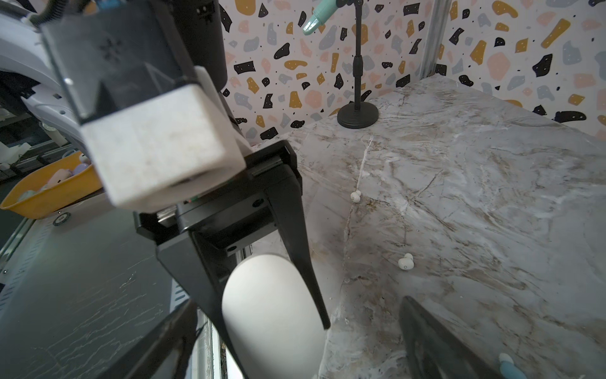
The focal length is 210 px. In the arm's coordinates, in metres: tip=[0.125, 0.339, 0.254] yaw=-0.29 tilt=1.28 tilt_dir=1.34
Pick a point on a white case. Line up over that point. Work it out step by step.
White case: pixel (269, 305)
Where the gripper would land: (301, 311)
Offset right in the picture ≈ -0.014 m
Offset up in the picture ≈ 0.001 m
Picture right, in the arm's axes = (cos(yaw), sin(yaw)) = (cos(-0.29), sin(-0.29)) = (0.958, -0.286)
Picture up, in the arm's axes = (-sin(yaw), cos(yaw)) = (0.286, 0.958)
Move = offset right · picture right + offset up · picture up = -0.014 · (0.958, -0.286) + 0.001 · (0.286, 0.958) = (-0.013, 0.005) m
Target = tip + move = (0.125, 0.339) + (-0.013, 0.005) = (0.112, 0.344) m
Length of the move = √((-0.013)² + 0.005²) = 0.014 m
Lined up already (within 0.02 m)? 0.014 < 0.02, so yes
